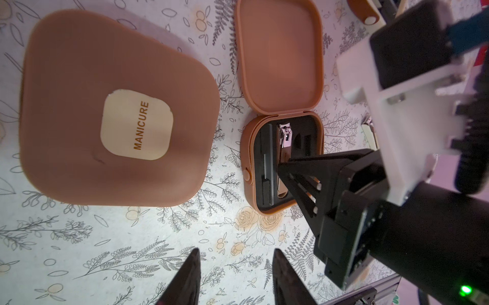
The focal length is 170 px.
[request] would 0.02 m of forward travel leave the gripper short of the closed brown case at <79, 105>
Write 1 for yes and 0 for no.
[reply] 1
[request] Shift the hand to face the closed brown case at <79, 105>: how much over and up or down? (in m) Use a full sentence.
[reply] The in-plane displacement between the gripper axis and the closed brown case at <79, 105> amounts to 0.089 m to the left and 0.069 m up.
